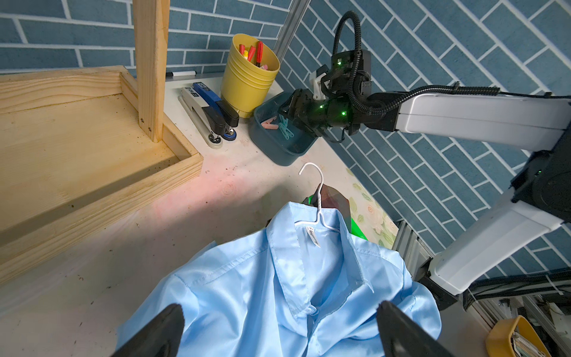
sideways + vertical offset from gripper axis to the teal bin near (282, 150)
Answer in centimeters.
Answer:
right by 0.8 centimeters / down by 5.2 centimeters
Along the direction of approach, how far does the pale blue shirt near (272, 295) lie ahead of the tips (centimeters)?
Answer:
8.6 centimeters
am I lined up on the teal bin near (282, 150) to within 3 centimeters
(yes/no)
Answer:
no
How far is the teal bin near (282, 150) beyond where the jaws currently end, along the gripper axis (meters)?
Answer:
0.419 meters
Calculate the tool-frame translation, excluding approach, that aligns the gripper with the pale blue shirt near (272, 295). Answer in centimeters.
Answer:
left by 0.7 centimeters / down by 10.7 centimeters
